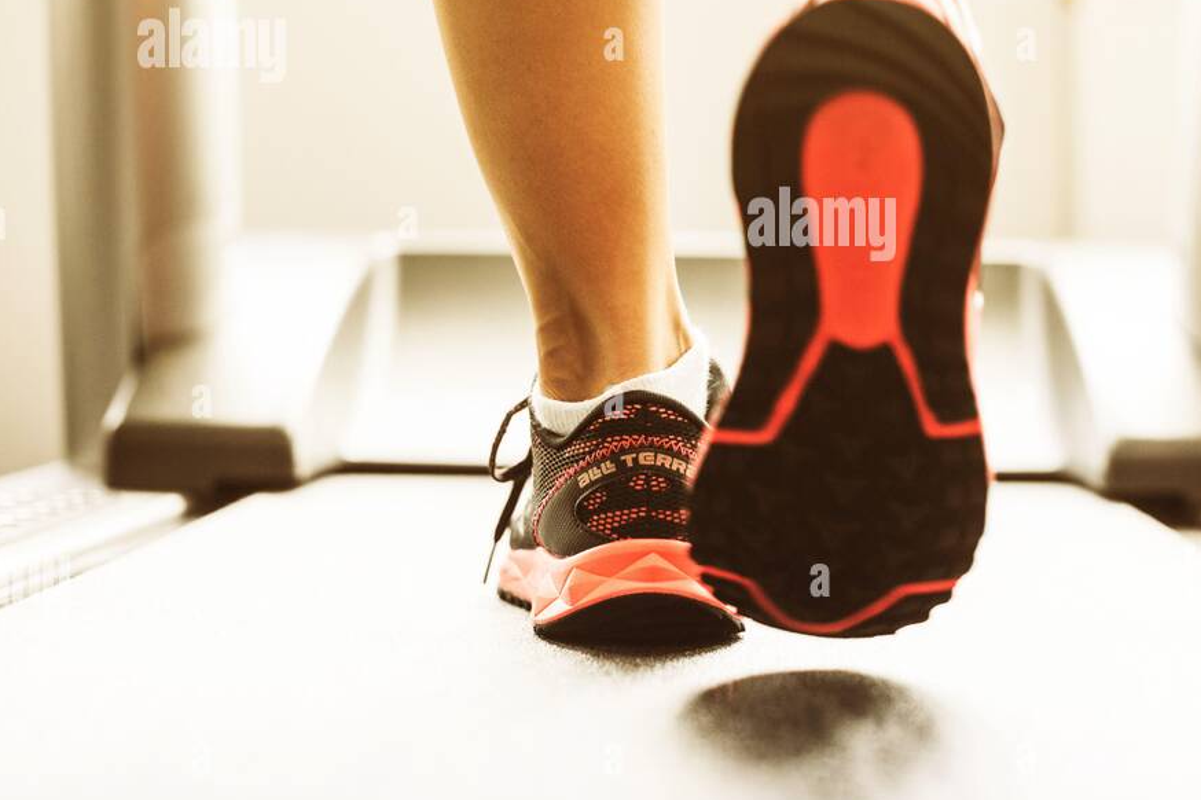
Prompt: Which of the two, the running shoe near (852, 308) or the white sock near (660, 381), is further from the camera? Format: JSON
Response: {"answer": "white sock"}

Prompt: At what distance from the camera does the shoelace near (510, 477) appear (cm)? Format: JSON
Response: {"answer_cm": 75}

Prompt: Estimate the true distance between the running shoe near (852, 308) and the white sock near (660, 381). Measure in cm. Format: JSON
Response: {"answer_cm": 17}

